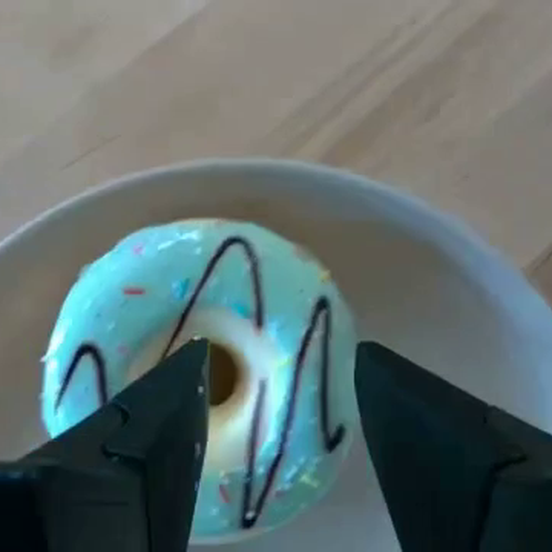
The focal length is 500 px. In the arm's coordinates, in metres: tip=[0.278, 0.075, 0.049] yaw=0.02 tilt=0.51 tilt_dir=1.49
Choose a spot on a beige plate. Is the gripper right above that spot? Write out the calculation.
Beige plate: pixel (474, 307)
Where the gripper would land: (287, 366)
Offset right in the image ≈ 0.062 m
Offset up in the image ≈ 0.018 m
Image right, in the arm's axes = (cos(yaw), sin(yaw)) = (cos(0.02), sin(0.02)) = (1.000, 0.020)
Image up, in the arm's axes = (-sin(yaw), cos(yaw)) = (-0.020, 1.000)
Move = offset right * image right + offset up * image up = 0.062 * (1.000, 0.020) + 0.018 * (-0.020, 1.000) = (0.062, 0.019) m
Goal = tip + move = (0.278, 0.075) + (0.062, 0.019) = (0.340, 0.094) m
Length of the move = sqrt(0.062^2 + 0.019^2) = 0.065 m
Lined up (within 0.02 m)? 0.065 >= 0.02, so no
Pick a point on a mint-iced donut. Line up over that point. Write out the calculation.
Mint-iced donut: pixel (287, 344)
Where the gripper would land: (287, 366)
Offset right in the image ≈ 0.000 m
Offset up in the image ≈ 0.006 m
Image right, in the arm's axes = (cos(yaw), sin(yaw)) = (cos(0.02), sin(0.02)) = (1.000, 0.020)
Image up, in the arm's axes = (-sin(yaw), cos(yaw)) = (-0.020, 1.000)
Move = offset right * image right + offset up * image up = 0.000 * (1.000, 0.020) + 0.006 * (-0.020, 1.000) = (0.000, 0.006) m
Goal = tip + move = (0.278, 0.075) + (0.000, 0.006) = (0.278, 0.081) m
Length of the move = sqrt(0.000^2 + 0.006^2) = 0.006 m
Lined up to begin with (within 0.02 m)? 0.006 < 0.02, so yes
